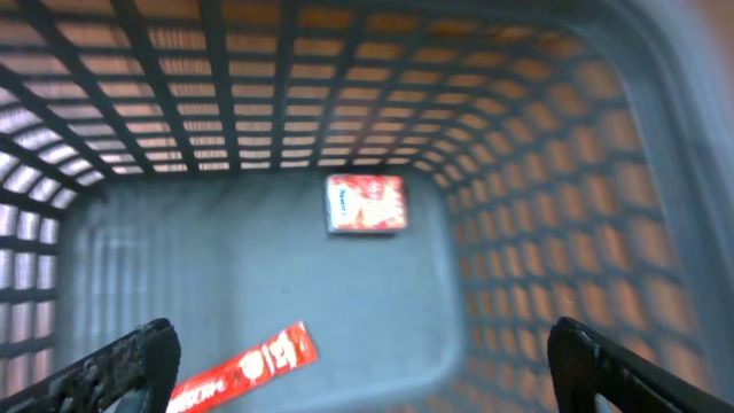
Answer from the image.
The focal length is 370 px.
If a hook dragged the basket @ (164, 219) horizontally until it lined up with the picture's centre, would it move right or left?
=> right
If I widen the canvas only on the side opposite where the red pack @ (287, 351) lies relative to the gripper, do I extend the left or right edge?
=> right
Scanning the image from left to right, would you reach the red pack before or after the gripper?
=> before
